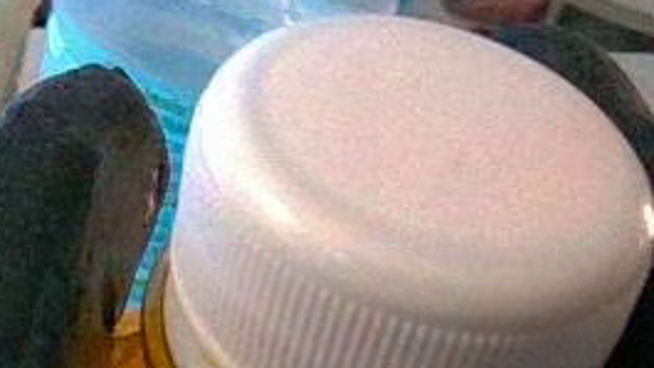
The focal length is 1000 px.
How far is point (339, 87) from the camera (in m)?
0.066
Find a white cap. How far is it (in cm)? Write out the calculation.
Position in the image: (415, 223)
Edges: (183, 167), (602, 361)
Span in the image = √((602 − 183)² + (361 − 167)²) = 462 px
Real span ≈ 2.7 cm
Depth = focal length × real span ÷ span in the image = 1000 × 2.7 ÷ 462 = 5.8 cm
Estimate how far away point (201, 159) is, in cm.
6.3
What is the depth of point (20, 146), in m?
0.070
